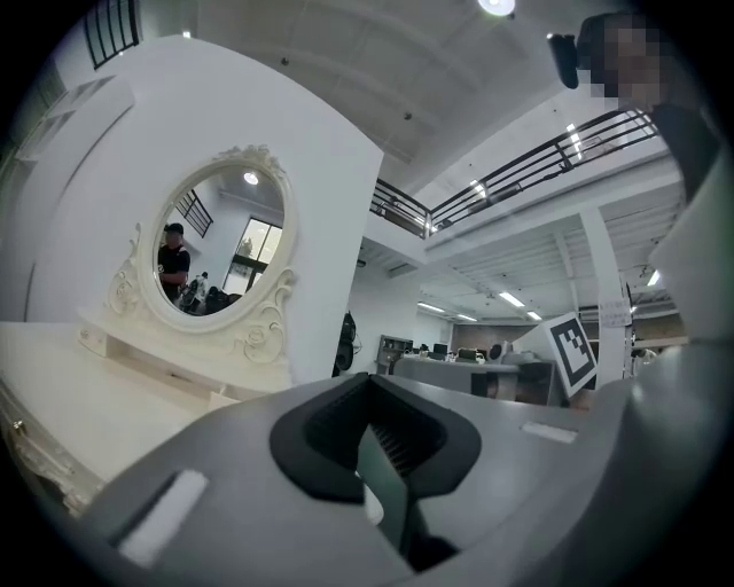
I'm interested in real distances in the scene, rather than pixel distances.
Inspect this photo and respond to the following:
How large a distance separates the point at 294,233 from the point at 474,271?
12.042 ft

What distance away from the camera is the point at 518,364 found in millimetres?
105

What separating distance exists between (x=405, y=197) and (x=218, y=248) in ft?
11.102

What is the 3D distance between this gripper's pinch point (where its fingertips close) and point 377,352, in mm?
3807

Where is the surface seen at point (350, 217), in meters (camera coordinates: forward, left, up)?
(0.708, 0.071, 0.326)

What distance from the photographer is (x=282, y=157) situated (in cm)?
58.3

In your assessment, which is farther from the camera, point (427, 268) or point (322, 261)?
point (427, 268)

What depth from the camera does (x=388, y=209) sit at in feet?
9.669

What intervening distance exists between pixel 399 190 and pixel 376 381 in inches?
143.21

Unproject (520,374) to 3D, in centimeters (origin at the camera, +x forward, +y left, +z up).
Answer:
(9.7, -11.4, -6.1)

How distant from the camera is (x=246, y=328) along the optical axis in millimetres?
457

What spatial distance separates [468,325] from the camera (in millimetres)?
4964

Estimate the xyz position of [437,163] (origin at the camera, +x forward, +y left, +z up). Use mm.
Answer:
(2987, -1481, 2722)

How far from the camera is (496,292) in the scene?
140.13 inches

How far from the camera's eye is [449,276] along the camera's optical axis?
359.4 centimetres

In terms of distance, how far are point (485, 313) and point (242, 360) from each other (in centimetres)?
582.7

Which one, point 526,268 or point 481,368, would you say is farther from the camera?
point 526,268

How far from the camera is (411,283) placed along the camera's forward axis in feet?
14.255

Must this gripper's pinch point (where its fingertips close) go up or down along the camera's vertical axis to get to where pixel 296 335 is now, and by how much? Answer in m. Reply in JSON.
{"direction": "down", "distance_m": 0.091}

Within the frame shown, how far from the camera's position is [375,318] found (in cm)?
379.1

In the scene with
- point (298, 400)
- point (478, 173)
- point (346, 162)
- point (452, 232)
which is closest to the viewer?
point (298, 400)

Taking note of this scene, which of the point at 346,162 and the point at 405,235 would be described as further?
the point at 405,235

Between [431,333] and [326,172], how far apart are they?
487.8cm

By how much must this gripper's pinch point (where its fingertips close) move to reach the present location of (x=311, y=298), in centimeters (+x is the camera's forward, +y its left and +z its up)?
(48.3, 20.3, 3.3)

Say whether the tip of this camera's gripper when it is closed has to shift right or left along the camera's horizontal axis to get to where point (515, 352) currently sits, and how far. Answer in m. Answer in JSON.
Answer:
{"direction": "right", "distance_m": 0.130}

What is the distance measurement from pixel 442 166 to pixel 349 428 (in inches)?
165.38

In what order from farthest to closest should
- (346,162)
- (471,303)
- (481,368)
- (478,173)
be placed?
(471,303) > (478,173) > (346,162) > (481,368)
